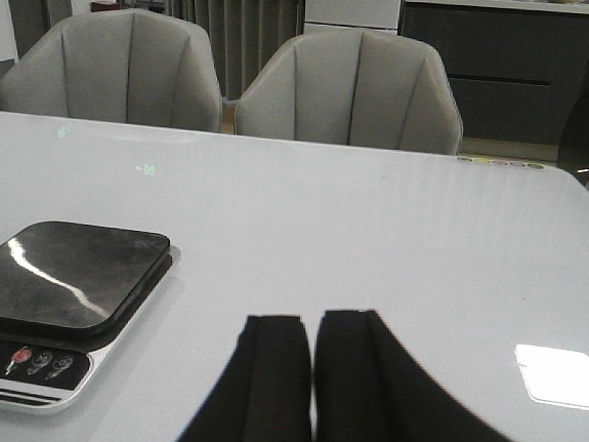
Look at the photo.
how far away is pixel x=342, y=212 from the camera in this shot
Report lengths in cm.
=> 63.0 cm
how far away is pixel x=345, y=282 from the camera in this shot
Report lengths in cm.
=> 48.6 cm
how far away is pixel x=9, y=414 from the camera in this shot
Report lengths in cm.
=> 32.5 cm
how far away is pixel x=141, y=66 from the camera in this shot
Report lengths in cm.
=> 117.5 cm
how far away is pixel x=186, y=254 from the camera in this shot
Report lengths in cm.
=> 51.6 cm
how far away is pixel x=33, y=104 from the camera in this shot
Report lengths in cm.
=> 112.1 cm
